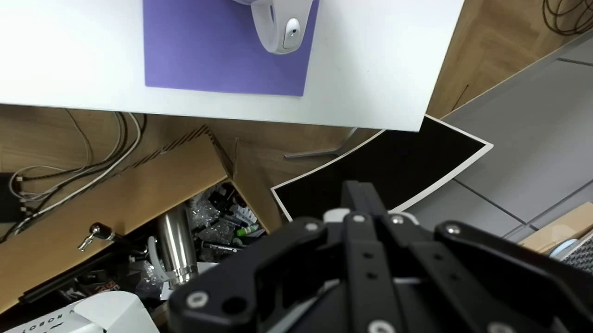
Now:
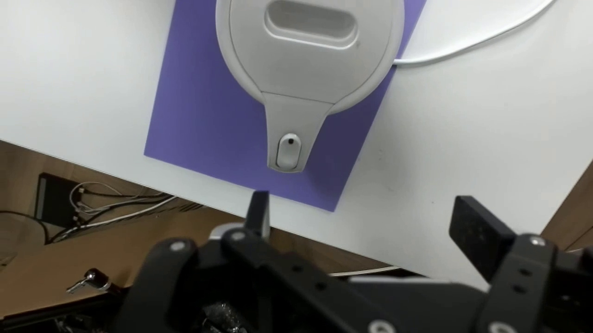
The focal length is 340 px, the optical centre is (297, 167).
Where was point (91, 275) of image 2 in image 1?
[96, 229]
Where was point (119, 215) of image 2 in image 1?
[71, 192]
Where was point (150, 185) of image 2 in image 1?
[157, 111]
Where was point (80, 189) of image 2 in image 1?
[18, 178]
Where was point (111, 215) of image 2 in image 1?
[62, 194]
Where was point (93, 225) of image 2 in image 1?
[46, 211]
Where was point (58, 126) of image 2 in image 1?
[61, 78]
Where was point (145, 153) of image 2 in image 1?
[146, 83]
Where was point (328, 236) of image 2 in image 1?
[303, 116]
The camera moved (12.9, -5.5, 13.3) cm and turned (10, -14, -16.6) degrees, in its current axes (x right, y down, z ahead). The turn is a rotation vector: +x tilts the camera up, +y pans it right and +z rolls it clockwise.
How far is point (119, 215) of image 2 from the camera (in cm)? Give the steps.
In image 1: (71, 192)
Lens distortion: small
Without the rotation = (71, 192) rotated by (-10, 14, 16.6) degrees = (167, 198)
Parallax in x = 167 - 119 = 48 px
Pixels from centre = 167 - 297 = -130 px
Depth = (focal length * move right - pixels from centre * move ahead) / parallax = (340 * 12.9 - (-130) * 13.3) / 48 = (4386 - (-1729)) / 48 = 6115 / 48 = 127.4 cm
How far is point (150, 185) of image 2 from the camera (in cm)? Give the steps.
In image 1: (157, 111)
Lens distortion: small
Without the rotation = (157, 111) rotated by (-10, 14, 16.6) degrees = (259, 149)
Parallax in x = 259 - 150 = 109 px
Pixels from centre = 259 - 297 = -38 px
Depth = (focal length * move right - pixels from centre * move ahead) / parallax = (340 * 12.9 - (-38) * 13.3) / 109 = (4386 - (-505.4)) / 109 = 4891.4 / 109 = 44.9 cm
